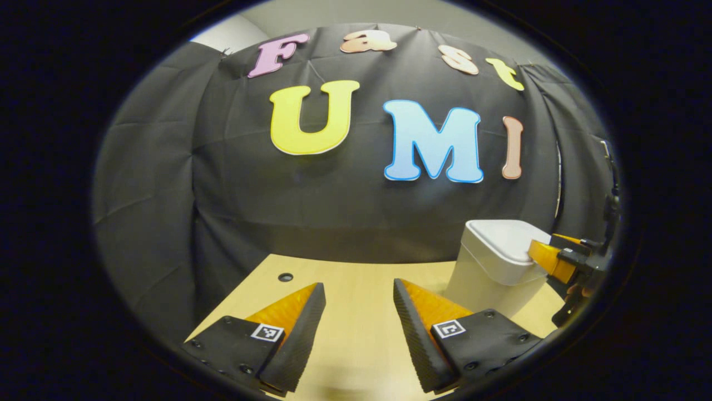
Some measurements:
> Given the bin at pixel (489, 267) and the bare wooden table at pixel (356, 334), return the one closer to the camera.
The bin.
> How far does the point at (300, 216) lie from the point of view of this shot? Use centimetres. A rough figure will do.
63 centimetres.
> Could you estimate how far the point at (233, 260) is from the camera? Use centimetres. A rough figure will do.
73 centimetres.
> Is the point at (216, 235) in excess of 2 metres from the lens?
No.
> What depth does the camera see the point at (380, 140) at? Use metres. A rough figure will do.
0.55 metres.
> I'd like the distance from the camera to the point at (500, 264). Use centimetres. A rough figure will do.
20 centimetres.
